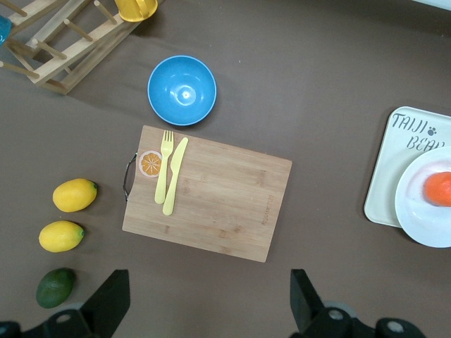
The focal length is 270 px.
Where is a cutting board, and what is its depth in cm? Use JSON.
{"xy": [211, 204], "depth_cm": 59.7}
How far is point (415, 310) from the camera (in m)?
0.647
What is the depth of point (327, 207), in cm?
61.9
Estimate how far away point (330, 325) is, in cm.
9.7
